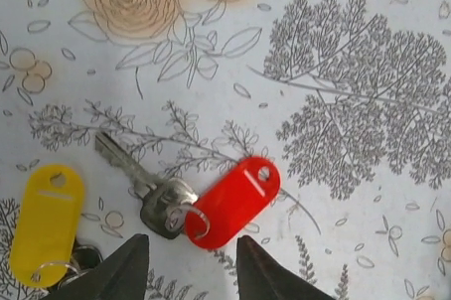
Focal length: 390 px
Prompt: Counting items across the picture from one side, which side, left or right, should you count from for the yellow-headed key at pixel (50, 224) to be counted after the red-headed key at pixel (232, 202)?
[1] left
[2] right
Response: [2]

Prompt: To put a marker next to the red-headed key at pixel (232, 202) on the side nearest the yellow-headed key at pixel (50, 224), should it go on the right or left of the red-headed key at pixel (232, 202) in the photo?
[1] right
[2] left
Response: [2]

